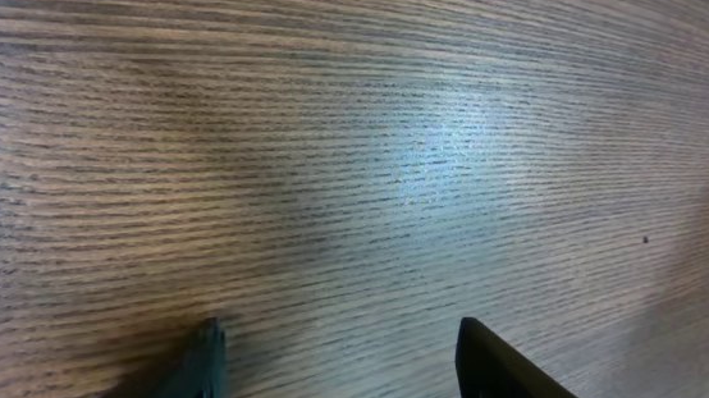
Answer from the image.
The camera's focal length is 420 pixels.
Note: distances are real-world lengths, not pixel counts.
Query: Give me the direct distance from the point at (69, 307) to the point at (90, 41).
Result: 2.1 in
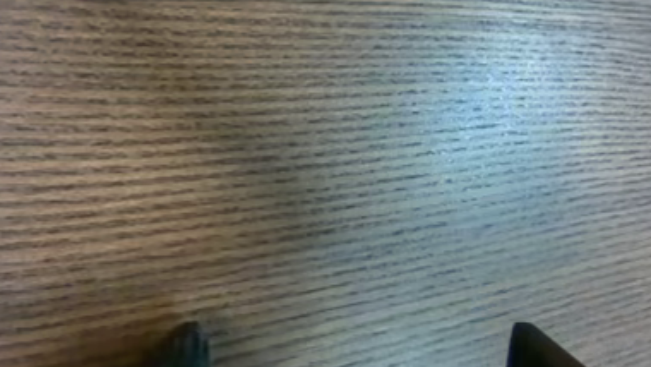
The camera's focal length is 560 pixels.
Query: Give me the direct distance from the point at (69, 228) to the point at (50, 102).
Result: 0.8 in
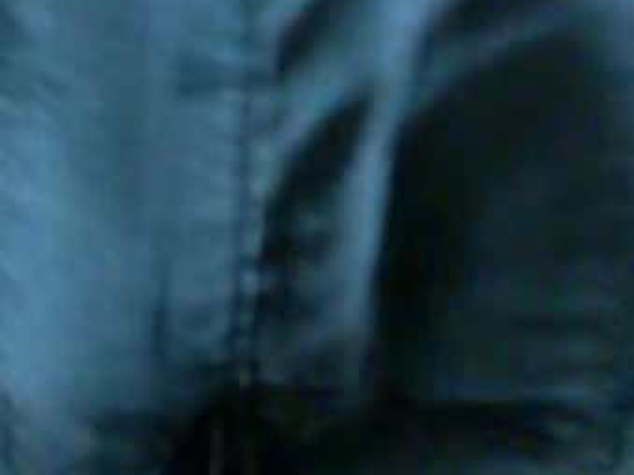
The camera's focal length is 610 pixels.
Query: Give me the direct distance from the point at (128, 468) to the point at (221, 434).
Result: 0.8 in
